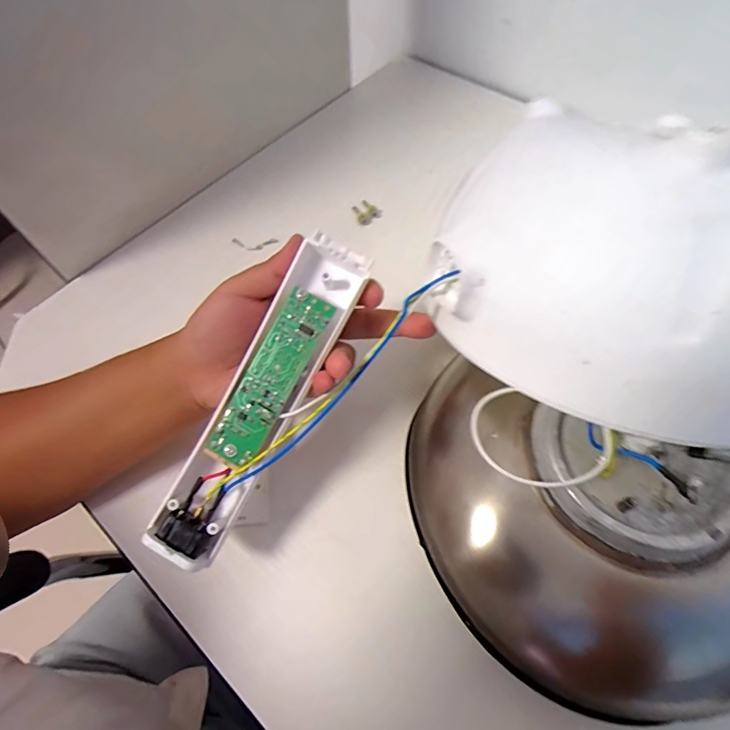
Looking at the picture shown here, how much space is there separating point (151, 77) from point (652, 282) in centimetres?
35.6

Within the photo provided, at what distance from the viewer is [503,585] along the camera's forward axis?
276mm

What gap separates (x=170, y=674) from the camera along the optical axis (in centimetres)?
38.8

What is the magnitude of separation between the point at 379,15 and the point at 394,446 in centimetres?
51.2

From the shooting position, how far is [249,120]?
1.554ft

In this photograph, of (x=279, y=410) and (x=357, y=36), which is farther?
(x=357, y=36)

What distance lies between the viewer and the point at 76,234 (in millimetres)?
455

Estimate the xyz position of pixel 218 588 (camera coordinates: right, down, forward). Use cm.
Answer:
(-9.6, 14.6, 29.0)

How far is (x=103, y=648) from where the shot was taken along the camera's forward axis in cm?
40.6

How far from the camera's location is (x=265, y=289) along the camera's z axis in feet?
0.841

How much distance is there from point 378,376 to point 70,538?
401mm

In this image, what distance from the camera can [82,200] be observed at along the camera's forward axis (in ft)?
1.347

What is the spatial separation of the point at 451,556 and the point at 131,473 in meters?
0.223

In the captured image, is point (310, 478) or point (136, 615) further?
point (136, 615)

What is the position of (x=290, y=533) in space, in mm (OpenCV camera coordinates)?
(-50, 114, 299)

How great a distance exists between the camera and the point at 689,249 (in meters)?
0.175

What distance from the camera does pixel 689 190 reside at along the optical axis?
0.179 meters

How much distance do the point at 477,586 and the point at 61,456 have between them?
0.270 m

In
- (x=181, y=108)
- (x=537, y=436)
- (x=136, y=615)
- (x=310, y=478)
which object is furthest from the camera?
(x=136, y=615)

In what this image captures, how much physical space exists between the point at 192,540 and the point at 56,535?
0.330 m

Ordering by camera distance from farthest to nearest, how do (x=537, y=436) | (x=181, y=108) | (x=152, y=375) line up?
1. (x=181, y=108)
2. (x=152, y=375)
3. (x=537, y=436)

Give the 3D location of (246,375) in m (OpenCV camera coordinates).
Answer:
(-0.067, 0.006, 0.252)

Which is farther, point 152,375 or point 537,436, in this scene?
point 152,375
